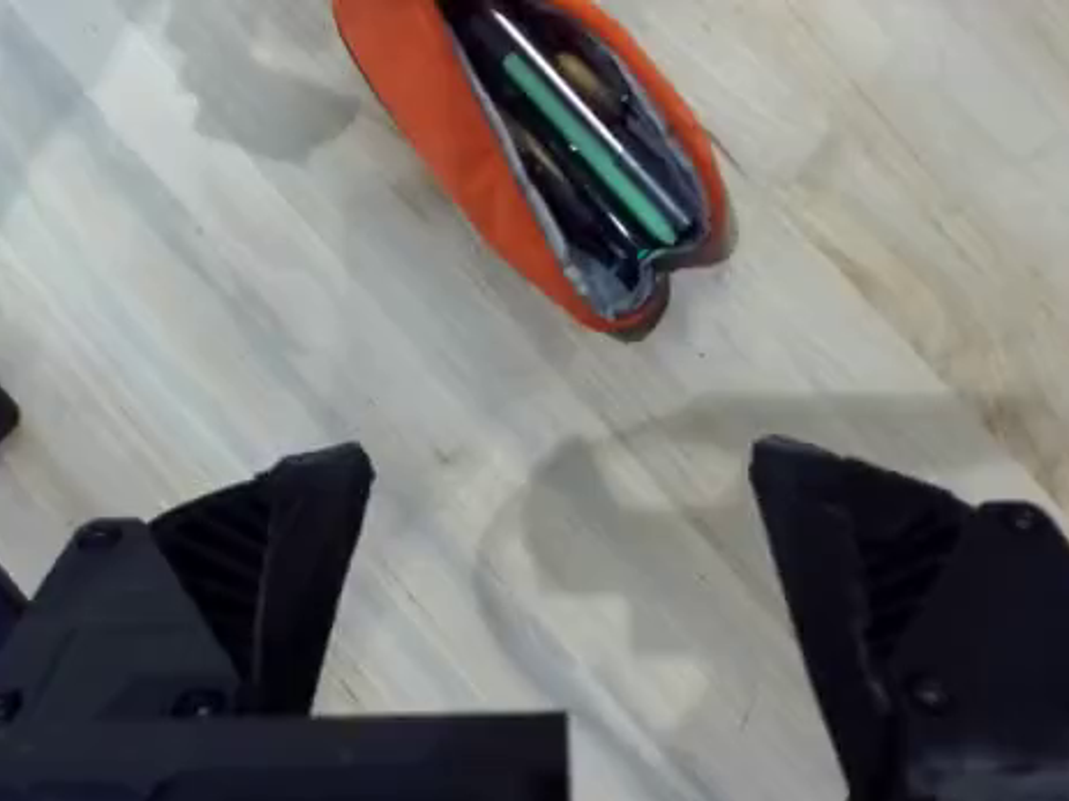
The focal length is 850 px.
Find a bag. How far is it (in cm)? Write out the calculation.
Position in the image: (548, 123)
Edges: (453, 198), (636, 45)
Size in the image = sqrt((636 - 453)**2 + (198 - 45)**2) = 239 px
Physical size ~ 10.3 cm
Depth = focal length * physical size / size in the image = 850 * 10.3 / 239 = 36.6 cm
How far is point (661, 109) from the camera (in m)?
0.327
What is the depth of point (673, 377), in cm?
42.3
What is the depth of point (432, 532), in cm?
44.5
